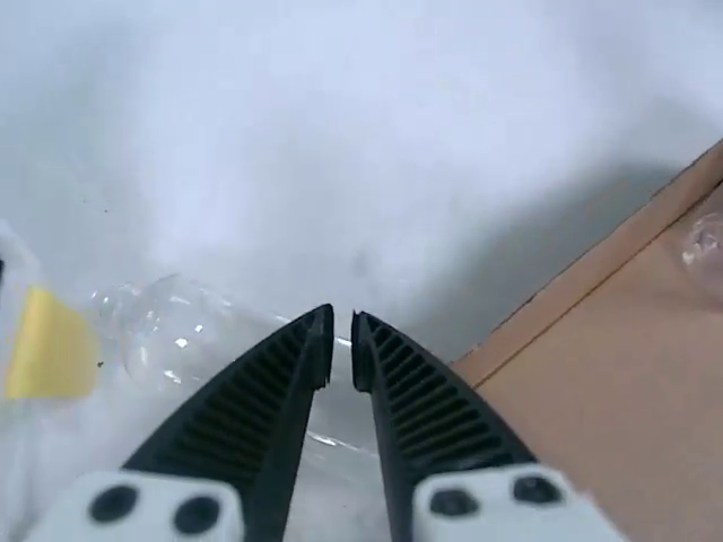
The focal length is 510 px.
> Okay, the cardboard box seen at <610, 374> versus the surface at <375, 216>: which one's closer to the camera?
The cardboard box seen at <610, 374>.
